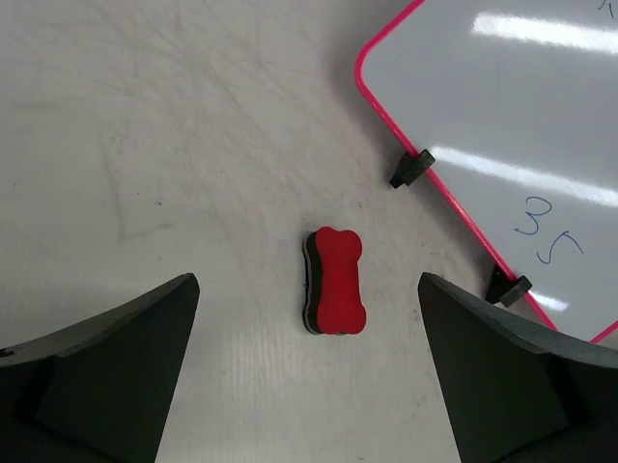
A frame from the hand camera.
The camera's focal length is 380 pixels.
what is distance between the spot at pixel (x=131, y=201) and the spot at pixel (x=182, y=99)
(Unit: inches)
3 in
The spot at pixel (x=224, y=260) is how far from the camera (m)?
0.24 m
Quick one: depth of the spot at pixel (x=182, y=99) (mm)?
245 mm
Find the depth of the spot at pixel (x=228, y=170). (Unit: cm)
25 cm
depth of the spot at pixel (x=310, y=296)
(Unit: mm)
254 mm
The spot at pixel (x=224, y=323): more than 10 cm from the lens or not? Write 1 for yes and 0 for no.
1
